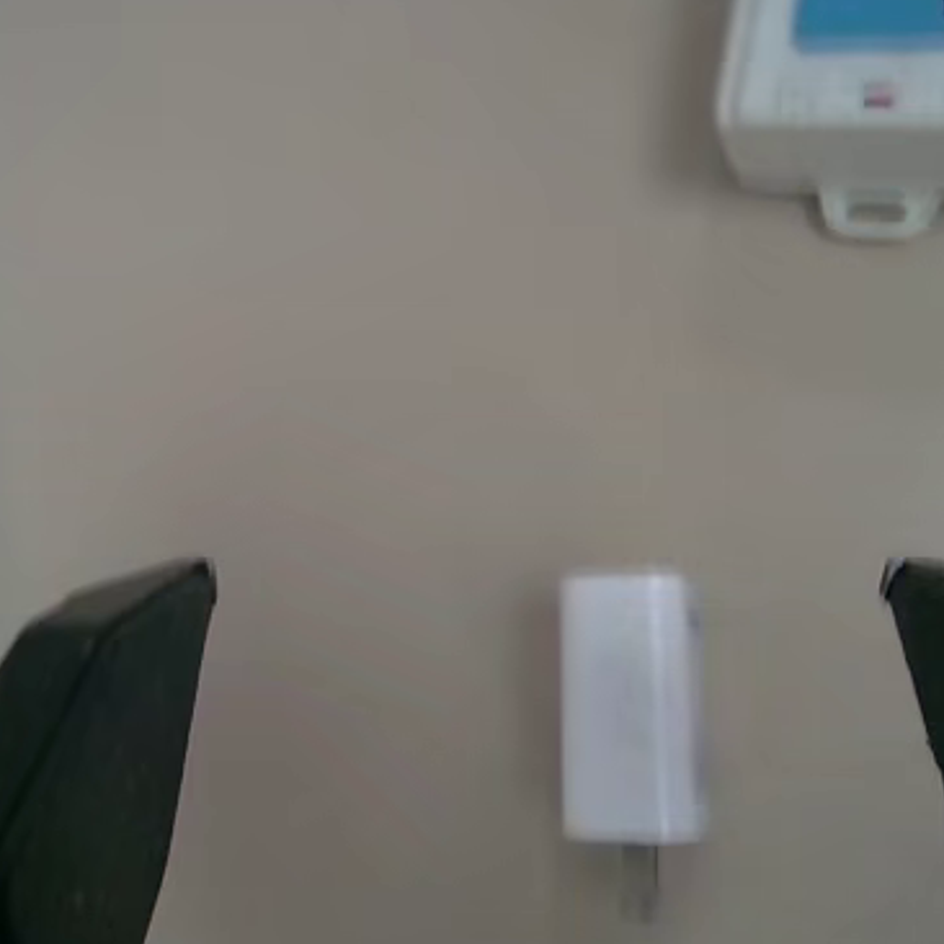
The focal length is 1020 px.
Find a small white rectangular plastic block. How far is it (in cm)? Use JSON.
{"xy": [633, 736], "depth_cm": 16.9}
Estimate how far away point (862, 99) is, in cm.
17.5
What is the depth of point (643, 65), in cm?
21.7
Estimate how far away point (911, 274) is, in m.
0.192
